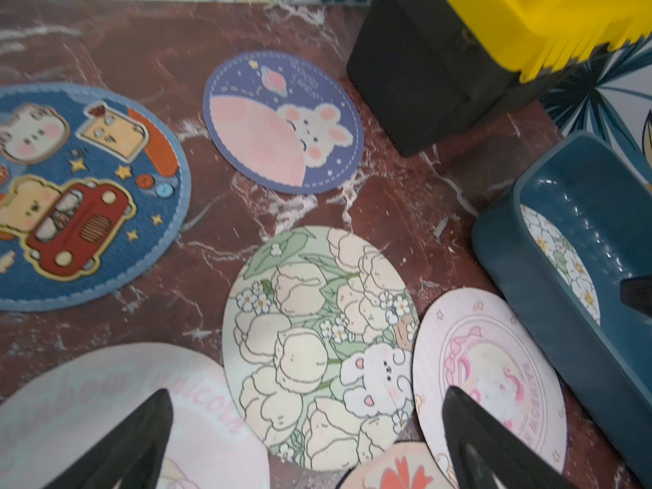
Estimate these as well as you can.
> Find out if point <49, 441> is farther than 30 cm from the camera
no
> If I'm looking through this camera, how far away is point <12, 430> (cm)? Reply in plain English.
Measured from the camera, point <12, 430> is 14.6 cm away.
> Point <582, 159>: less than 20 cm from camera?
no
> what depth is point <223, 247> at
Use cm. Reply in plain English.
Point <223, 247> appears at a camera distance of 22.7 cm.
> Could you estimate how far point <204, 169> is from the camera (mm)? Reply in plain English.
Seen from the camera, point <204, 169> lies at a depth of 244 mm.
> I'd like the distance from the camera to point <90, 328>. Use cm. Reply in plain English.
The distance from the camera to point <90, 328> is 17.6 cm.
